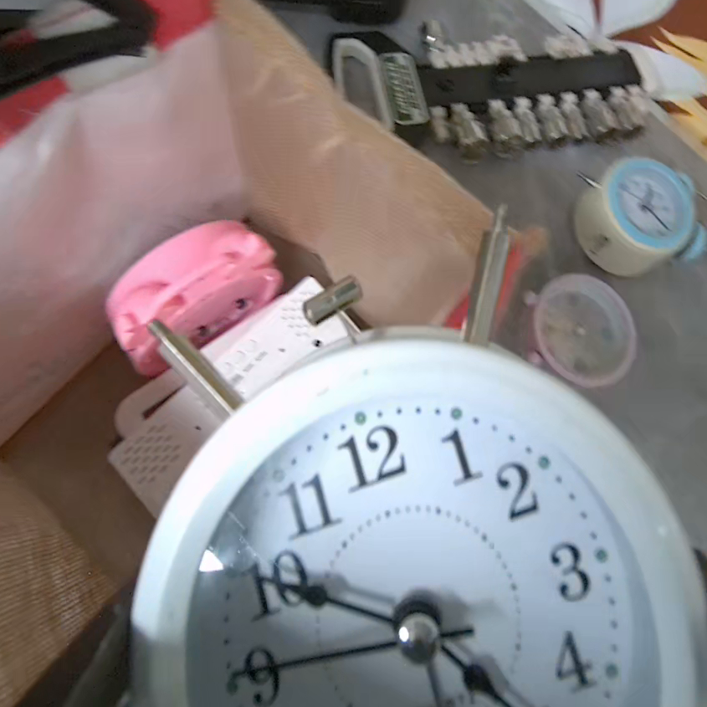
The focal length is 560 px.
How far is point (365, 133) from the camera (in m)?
0.239
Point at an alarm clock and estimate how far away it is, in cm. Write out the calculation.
Location: (635, 221)
Edge pixels: (575, 233), (694, 198)
Size in pixels = sqrt((694 - 575)^2 + (233 - 198)^2) = 124 px
True size: about 9.8 cm
Depth = focal length * true size / size in pixels = 560 * 9.8 / 124 = 44.3 cm
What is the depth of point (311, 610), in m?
0.082
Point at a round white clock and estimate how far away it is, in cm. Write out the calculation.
Location: (417, 597)
Edge pixels: (146, 553), (691, 553)
Size in pixels = 691 - 146 = 545 px
True size: about 7.4 cm
Depth = focal length * true size / size in pixels = 560 * 7.4 / 545 = 7.6 cm
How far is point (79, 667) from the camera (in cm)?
6.9
